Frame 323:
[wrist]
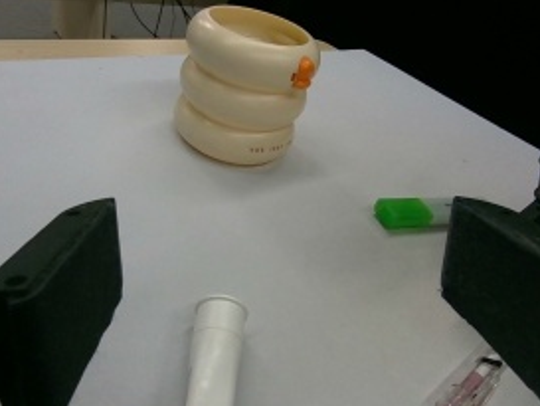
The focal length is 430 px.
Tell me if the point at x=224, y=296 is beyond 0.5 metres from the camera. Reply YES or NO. NO
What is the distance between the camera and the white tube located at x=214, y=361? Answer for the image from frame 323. Close to 0.185 metres.
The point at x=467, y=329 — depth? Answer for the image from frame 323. The camera is 0.274 metres from the point at x=467, y=329.
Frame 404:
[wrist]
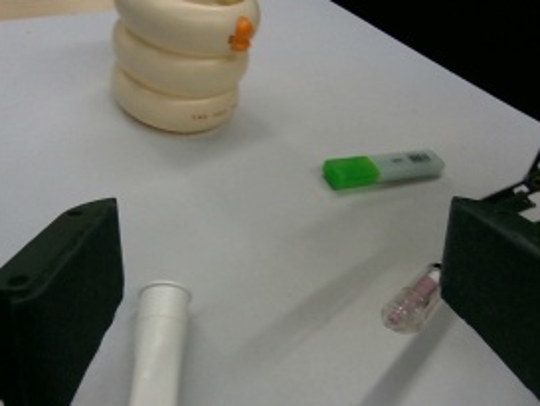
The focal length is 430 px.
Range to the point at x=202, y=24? Somewhere near 0.265 metres.
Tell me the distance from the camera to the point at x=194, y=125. It's roughly 0.320 metres from the lens.
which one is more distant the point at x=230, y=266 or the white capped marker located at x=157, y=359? The more distant is the point at x=230, y=266.
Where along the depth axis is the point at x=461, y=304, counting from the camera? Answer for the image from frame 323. I'd say 0.094 metres.
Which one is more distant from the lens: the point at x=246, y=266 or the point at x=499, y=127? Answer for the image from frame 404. the point at x=499, y=127
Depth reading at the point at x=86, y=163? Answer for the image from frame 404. Somewhere near 0.280 metres.
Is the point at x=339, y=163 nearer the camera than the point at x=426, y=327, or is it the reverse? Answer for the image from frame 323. The point at x=426, y=327 is in front.
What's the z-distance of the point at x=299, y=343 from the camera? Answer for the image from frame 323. Its depth is about 0.231 metres.
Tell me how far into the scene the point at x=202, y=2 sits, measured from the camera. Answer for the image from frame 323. 1.817 metres, roughly.
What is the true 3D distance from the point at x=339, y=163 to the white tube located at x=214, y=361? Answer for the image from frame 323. 0.247 metres
